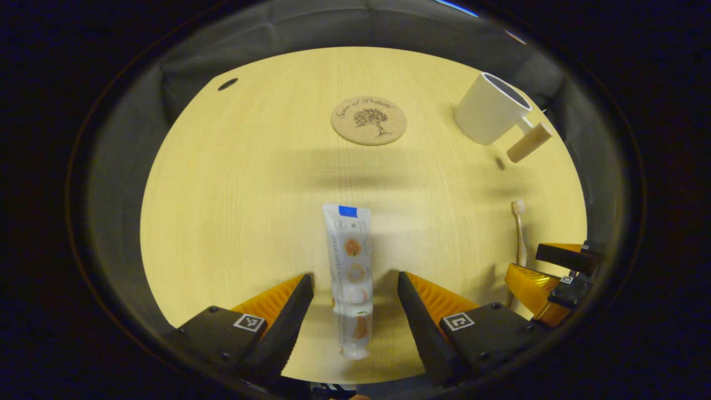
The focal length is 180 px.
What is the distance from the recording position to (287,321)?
0.268ft

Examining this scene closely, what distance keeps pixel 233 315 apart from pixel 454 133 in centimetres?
33.1

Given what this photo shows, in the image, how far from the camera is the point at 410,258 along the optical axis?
16.6 cm

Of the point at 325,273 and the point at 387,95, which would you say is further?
the point at 387,95

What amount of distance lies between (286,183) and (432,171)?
170 millimetres

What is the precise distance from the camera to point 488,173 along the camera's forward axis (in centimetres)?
19.7

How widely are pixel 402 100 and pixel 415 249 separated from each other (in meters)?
0.249

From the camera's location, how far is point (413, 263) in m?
0.165

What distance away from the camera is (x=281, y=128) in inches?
8.28

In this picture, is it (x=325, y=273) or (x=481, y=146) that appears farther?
(x=481, y=146)

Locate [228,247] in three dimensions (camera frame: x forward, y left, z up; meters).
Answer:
(0.163, 0.145, -0.056)

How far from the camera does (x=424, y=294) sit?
10.9cm

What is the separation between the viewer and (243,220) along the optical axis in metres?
0.172

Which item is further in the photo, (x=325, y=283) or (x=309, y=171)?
(x=309, y=171)

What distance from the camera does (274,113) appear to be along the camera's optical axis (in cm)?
22.0

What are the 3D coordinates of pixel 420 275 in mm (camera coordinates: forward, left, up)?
(162, -68, -83)

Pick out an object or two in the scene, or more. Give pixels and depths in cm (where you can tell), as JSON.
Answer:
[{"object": "cork coaster", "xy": [369, 120], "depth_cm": 21.4}, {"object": "toothpaste tube", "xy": [350, 278]}, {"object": "tabletop", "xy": [233, 194], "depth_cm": 18.0}]

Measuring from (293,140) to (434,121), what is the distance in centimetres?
20.3
